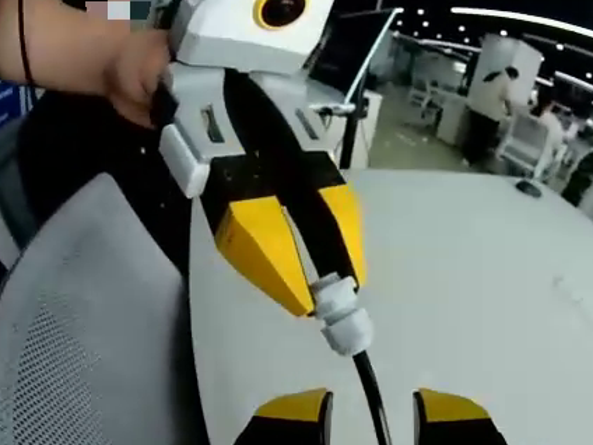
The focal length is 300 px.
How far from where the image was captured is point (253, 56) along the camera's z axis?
0.14 metres

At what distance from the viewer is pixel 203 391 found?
23.0cm

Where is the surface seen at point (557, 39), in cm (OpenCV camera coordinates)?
(413.9, -341.6, 284.2)

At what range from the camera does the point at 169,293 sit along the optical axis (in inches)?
12.46

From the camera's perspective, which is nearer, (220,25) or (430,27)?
(220,25)

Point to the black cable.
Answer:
[381,440]

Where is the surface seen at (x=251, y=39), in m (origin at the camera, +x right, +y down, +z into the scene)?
(-0.027, -0.089, 0.126)

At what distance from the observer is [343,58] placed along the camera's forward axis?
2.112 ft

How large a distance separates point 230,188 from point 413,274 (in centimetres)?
33.9

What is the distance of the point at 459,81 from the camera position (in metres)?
4.22

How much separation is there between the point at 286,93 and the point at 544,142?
111.79 inches

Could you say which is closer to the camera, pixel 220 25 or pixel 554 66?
pixel 220 25

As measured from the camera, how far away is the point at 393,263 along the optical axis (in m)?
0.40

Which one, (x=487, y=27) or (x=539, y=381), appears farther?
(x=487, y=27)

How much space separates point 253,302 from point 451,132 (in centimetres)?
412.0

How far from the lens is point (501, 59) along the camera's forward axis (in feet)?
12.09

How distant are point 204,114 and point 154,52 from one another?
5.6 cm

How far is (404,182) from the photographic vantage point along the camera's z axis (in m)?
0.65
